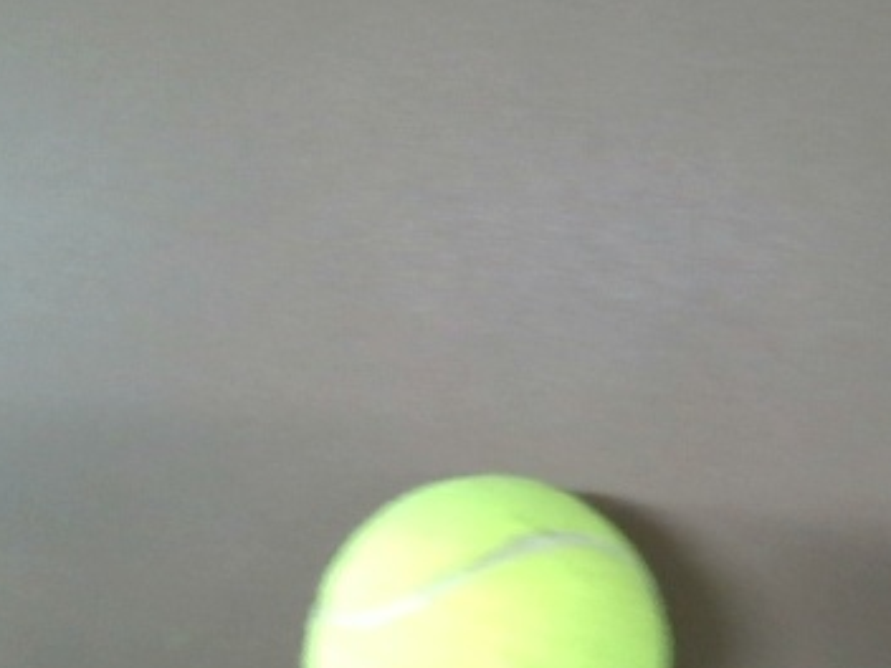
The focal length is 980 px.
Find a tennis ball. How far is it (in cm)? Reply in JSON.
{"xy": [489, 641], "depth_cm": 15.8}
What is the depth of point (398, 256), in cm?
22.5
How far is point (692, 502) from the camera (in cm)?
20.3
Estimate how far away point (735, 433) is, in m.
0.200
